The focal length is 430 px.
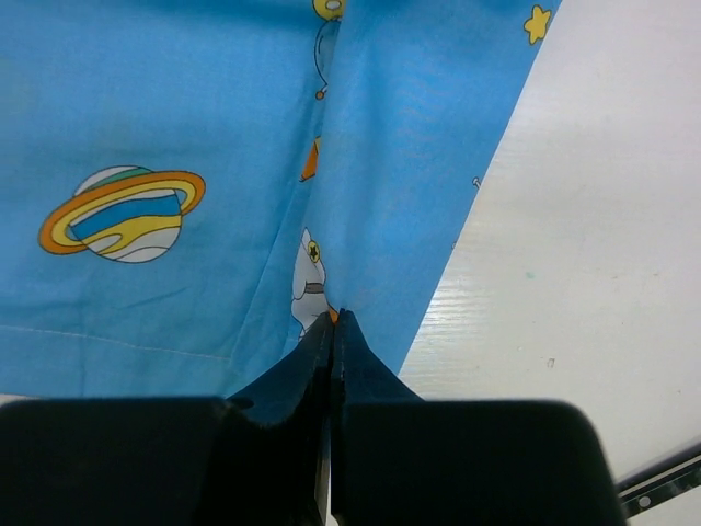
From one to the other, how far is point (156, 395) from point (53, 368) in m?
0.041

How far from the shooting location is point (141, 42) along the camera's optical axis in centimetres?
15.0

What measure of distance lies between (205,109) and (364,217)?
0.228ft

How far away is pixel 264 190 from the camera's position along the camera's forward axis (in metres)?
0.166

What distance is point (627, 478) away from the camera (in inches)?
8.77

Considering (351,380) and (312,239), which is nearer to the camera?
(351,380)

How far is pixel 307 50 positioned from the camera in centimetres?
15.7

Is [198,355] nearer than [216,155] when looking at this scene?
No

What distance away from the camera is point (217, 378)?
183 millimetres

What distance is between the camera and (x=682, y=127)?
0.183 m

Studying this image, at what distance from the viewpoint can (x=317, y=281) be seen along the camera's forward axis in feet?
0.551

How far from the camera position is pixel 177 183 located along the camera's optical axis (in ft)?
0.518

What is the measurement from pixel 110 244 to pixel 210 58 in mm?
78

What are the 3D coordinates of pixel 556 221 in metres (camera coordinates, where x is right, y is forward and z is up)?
(0.088, 0.186, 0.019)

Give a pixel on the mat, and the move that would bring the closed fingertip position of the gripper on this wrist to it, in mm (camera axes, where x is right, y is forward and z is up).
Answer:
(165, 132), offset (-62, 5, 67)

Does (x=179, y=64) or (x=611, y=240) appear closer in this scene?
(x=179, y=64)

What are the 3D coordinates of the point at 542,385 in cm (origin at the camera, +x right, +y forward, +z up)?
(9.0, 20.4, -5.6)

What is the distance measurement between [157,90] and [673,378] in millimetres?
265
